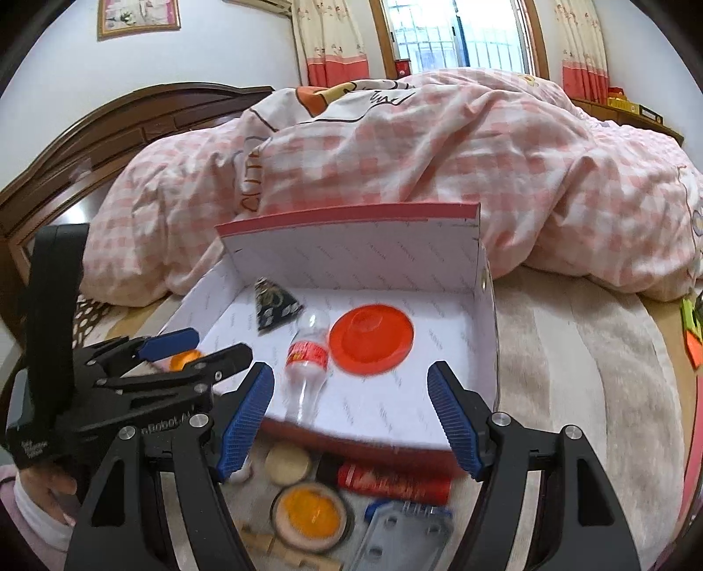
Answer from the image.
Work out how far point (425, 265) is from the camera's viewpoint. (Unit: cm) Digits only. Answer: 22.9
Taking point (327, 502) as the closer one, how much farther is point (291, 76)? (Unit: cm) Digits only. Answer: 159.9
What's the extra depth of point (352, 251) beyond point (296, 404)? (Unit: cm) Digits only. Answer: 7.5
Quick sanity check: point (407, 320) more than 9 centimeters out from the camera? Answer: yep
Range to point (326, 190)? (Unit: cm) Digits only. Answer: 23.9
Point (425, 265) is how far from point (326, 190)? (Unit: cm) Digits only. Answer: 11.4
